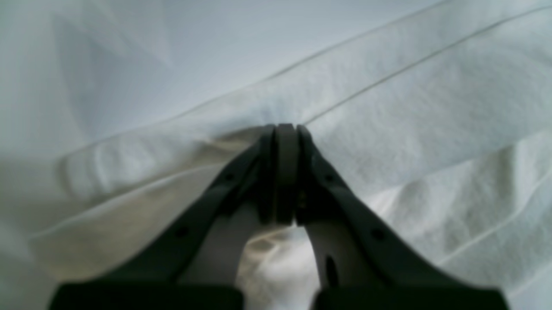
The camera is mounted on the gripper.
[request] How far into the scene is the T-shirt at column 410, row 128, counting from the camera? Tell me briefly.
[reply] Approximately 12.5 cm.
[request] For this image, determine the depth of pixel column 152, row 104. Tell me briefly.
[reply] Roughly 12.5 cm.
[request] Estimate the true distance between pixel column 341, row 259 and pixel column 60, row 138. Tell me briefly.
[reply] Around 15.3 cm.
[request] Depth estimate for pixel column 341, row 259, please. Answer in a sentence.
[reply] Pixel column 341, row 259 sits about 7.1 cm away.
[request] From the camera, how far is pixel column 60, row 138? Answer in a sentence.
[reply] That's 12.4 cm.
